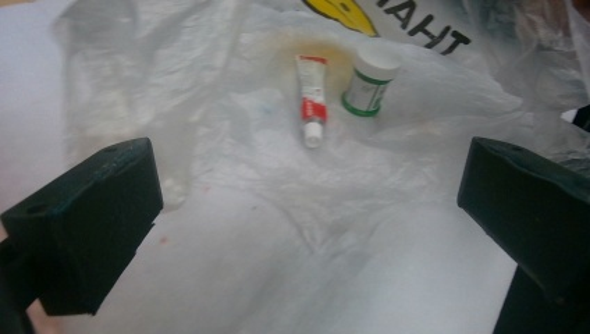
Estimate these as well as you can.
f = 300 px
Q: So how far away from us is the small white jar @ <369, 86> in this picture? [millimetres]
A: Approximately 257 mm
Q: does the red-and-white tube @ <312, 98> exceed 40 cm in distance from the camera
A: No
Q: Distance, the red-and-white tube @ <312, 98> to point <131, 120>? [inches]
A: Approximately 5.8 in
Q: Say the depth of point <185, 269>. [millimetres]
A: Approximately 176 mm
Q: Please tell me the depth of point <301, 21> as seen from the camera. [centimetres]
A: Approximately 36.8 cm
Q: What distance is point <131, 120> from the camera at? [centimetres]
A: Approximately 23.3 cm
